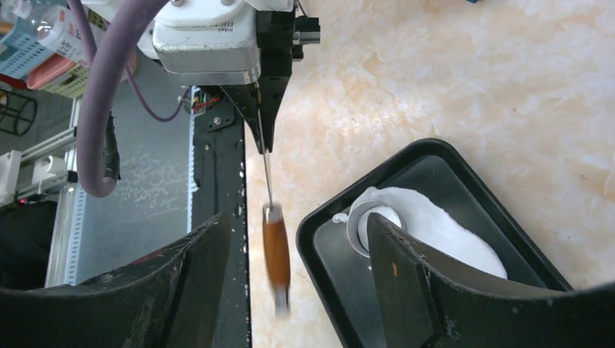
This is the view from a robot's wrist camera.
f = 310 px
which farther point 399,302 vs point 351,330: Point 351,330
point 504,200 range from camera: 35.4 cm
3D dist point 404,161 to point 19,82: 437.6 cm
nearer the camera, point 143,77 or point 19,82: Point 143,77
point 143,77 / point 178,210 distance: 37.6 cm
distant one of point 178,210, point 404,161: Point 178,210
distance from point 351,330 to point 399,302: 33.5 cm
